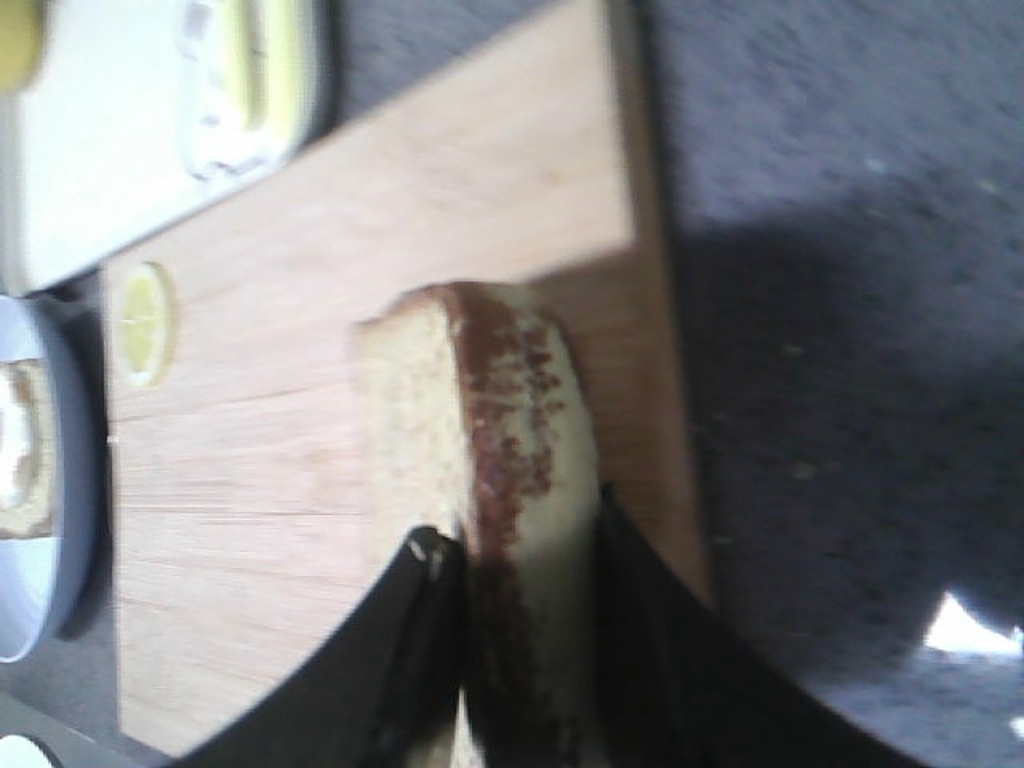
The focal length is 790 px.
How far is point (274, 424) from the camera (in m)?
0.303
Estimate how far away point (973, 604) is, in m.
0.156
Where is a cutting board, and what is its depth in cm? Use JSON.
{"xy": [506, 168], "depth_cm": 22.2}
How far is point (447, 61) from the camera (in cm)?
26.5
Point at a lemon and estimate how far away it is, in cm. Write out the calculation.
Location: (148, 303)
Edge pixels: (146, 263), (146, 384)
Span in pixels = 384 − 263 = 121 px
True span ≈ 5.7 cm
Distance = focal length × true span ÷ span in pixels = 790 × 5.7 ÷ 121 = 37.2 cm
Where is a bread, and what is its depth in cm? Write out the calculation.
Location: (26, 408)
Edge pixels: (27, 360), (27, 536)
Span in pixels = 536 − 360 = 176 px
True span ≈ 10.3 cm
Distance = focal length × true span ÷ span in pixels = 790 × 10.3 ÷ 176 = 46.2 cm
